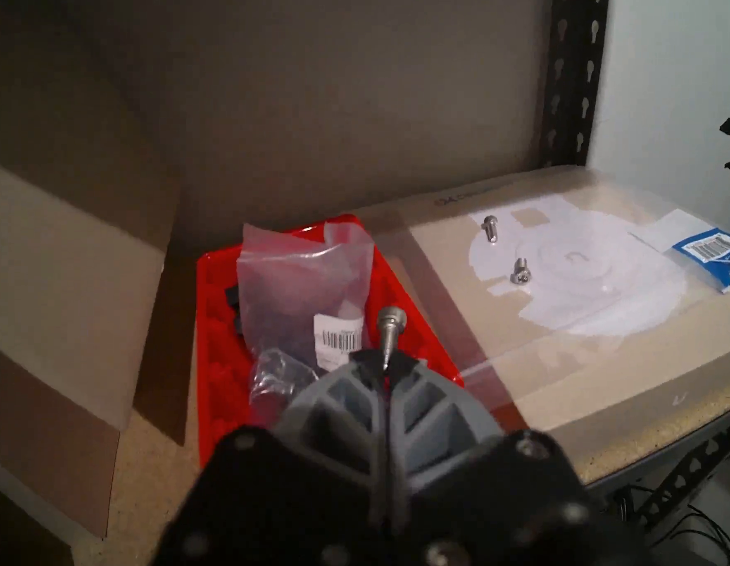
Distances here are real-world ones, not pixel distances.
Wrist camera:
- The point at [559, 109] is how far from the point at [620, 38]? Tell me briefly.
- Around 10.9 cm.
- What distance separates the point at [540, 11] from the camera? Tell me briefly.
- Close to 33.8 cm.
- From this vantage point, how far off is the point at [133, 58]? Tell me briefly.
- That's 29.1 cm.
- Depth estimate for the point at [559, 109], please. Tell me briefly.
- Around 39.3 cm.
